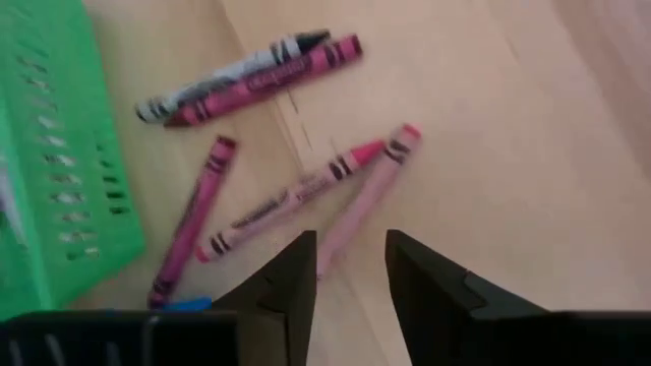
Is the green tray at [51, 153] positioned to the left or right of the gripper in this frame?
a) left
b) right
a
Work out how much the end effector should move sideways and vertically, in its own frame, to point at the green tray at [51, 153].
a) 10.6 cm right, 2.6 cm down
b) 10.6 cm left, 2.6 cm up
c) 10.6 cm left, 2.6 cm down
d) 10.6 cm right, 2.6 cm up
b
